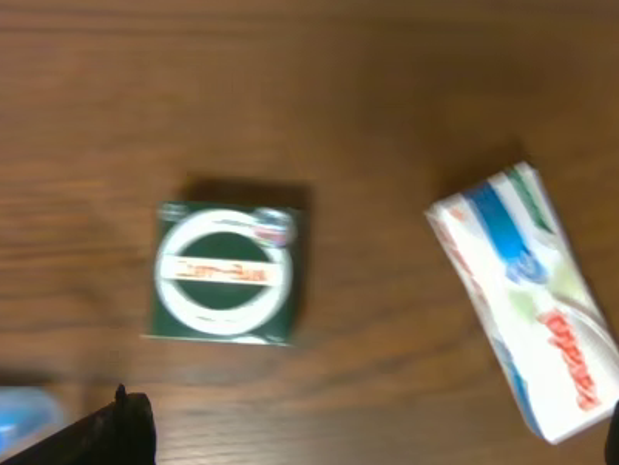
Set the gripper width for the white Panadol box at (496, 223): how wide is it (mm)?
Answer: 50 millimeters
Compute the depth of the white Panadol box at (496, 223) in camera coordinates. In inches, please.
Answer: 9.2 inches
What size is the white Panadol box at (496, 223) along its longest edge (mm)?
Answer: 120 millimeters
